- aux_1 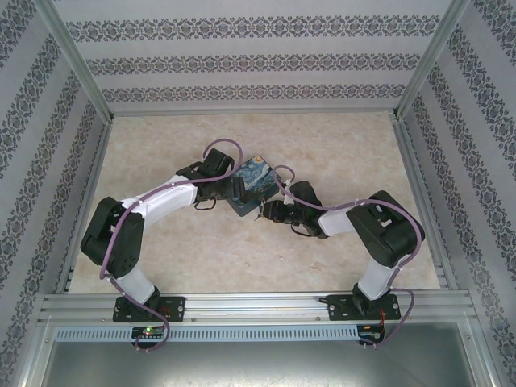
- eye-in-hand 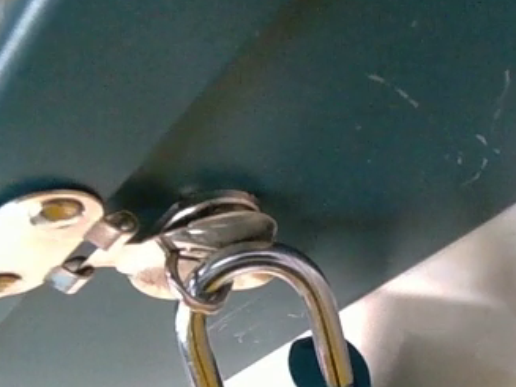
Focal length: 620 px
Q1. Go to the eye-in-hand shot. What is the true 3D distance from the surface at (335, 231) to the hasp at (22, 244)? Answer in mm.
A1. 42 millimeters.

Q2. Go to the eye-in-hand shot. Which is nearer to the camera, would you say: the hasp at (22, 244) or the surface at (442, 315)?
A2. The hasp at (22, 244).

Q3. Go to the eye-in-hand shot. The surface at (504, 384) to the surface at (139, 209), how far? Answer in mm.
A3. 61 millimeters.

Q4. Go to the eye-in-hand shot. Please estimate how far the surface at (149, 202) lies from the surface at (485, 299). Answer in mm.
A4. 56 millimeters.

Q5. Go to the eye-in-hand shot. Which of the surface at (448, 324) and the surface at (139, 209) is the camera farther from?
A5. The surface at (448, 324).

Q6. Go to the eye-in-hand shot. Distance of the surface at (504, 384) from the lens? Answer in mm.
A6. 92 millimeters.

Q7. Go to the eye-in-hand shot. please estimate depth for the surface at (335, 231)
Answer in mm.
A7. 92 millimeters.

